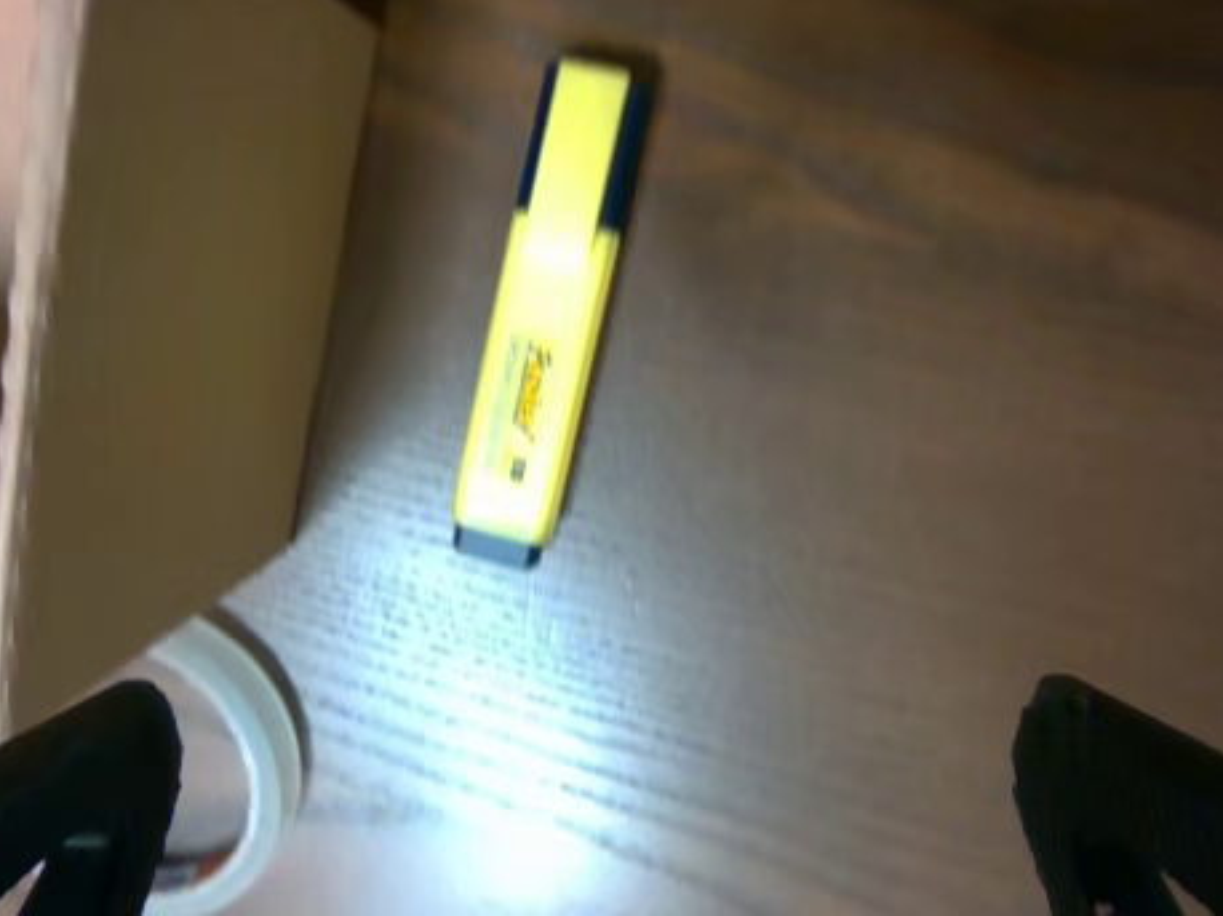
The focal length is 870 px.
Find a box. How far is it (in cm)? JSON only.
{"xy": [52, 129], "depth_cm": 11.0}
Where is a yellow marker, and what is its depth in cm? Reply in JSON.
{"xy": [591, 116], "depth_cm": 18.5}
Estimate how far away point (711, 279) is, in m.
0.202
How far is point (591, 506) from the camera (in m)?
0.217
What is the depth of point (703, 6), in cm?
19.0
